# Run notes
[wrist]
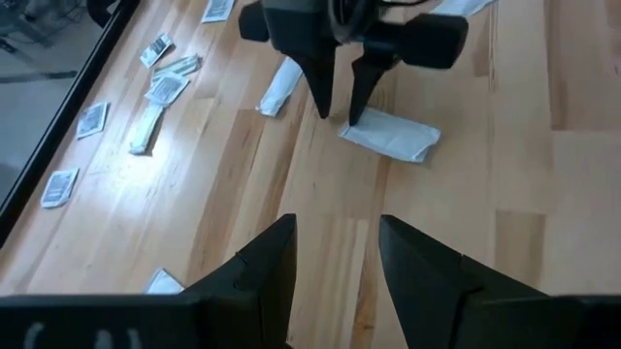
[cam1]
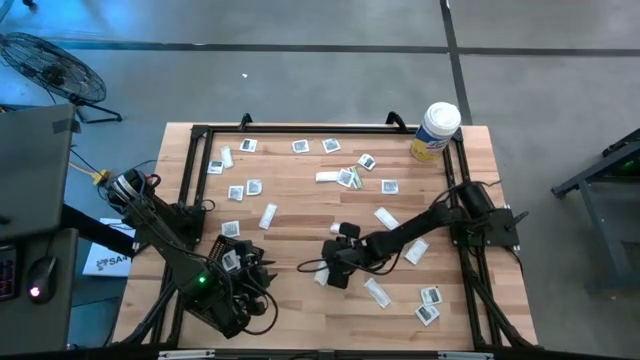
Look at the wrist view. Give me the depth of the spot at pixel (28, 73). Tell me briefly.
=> Depth: 2.838 metres.
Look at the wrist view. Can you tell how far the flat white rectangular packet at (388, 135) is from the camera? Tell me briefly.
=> About 0.294 metres.
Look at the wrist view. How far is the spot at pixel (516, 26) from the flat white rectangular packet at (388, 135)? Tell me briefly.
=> Estimated: 0.163 metres.
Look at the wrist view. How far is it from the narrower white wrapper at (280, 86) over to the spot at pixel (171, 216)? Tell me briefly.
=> Around 0.193 metres, point to point.
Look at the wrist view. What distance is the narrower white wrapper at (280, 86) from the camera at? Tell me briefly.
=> Close to 0.370 metres.
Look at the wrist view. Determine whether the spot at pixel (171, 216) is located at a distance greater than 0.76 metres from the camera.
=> No.
